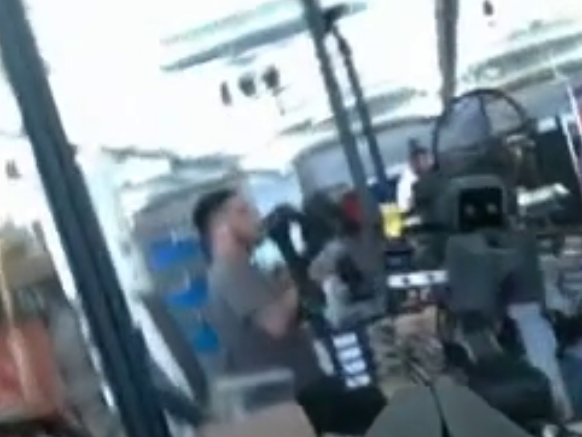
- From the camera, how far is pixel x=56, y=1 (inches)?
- roughly 156.6 in
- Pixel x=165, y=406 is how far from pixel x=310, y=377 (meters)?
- roughly 1.605 m
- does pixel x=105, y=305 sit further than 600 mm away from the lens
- yes
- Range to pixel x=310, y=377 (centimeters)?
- roughly 237.3 cm
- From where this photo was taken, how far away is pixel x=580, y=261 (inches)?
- roughly 24.8 in
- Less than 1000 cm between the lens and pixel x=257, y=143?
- yes
